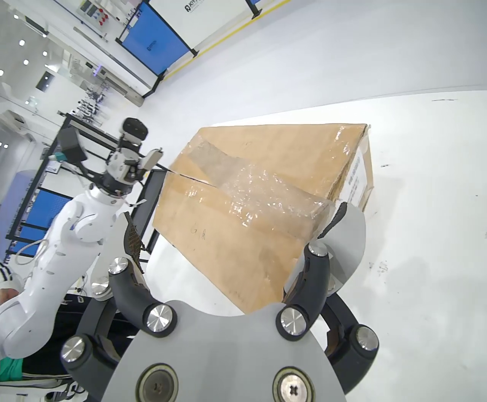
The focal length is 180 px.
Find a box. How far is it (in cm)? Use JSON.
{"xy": [244, 197], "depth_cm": 24.7}
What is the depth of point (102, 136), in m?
1.085
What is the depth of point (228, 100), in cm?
200.2
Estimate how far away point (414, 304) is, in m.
0.211
